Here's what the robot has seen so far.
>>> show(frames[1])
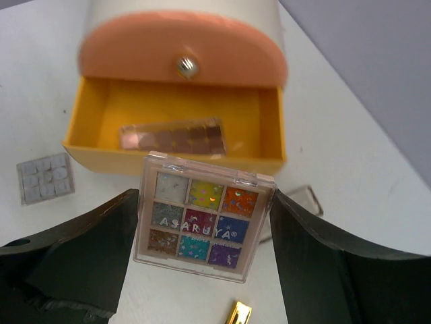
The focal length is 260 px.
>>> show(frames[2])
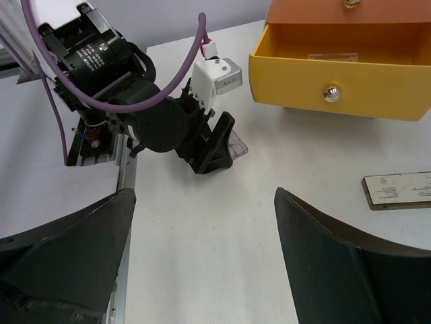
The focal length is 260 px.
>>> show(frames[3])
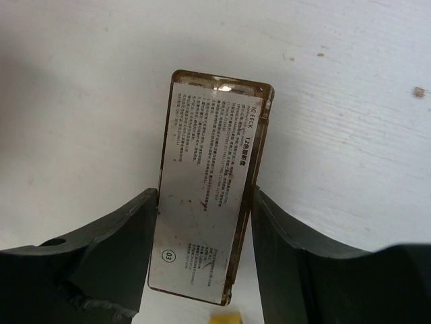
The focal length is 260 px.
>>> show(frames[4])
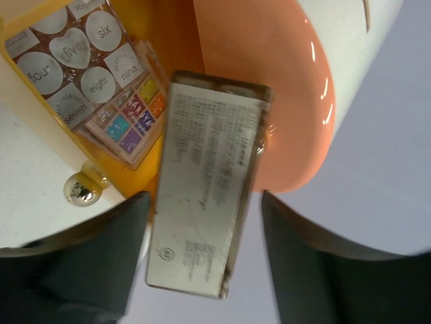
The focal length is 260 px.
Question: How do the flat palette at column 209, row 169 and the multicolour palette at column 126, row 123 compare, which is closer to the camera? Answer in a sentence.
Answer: It's the flat palette.

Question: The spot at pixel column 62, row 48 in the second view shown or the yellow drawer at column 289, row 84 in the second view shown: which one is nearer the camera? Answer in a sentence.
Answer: The spot at pixel column 62, row 48 in the second view shown is nearer the lens.

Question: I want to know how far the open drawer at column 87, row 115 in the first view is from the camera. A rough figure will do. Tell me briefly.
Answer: Maybe 11 inches.

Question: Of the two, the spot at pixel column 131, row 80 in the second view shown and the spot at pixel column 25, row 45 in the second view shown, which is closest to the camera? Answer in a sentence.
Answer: The spot at pixel column 131, row 80 in the second view shown is the nearer one.

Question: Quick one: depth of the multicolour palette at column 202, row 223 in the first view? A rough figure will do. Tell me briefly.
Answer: About 6 inches.

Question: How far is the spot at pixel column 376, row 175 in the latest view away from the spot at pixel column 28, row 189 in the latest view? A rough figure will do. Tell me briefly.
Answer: About 20 inches, straight-line.

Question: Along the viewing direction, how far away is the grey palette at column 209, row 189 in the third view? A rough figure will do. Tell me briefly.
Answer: Around 5 inches.

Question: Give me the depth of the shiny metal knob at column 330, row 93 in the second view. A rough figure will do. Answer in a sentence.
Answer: It's 13 inches away.

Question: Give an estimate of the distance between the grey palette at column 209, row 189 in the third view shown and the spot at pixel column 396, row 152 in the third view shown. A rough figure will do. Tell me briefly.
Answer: Approximately 4 inches.

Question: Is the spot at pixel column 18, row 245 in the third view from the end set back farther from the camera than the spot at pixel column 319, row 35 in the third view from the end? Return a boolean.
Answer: false

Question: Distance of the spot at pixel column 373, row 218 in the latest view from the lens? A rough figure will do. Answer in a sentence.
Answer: It's about 17 inches away.

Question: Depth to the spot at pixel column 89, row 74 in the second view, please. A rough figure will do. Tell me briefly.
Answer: Depth: 11 inches.

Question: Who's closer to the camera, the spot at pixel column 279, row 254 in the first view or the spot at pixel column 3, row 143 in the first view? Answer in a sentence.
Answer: It looks like the spot at pixel column 279, row 254 in the first view is nearer.

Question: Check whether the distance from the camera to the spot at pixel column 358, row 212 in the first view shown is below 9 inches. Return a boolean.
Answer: false

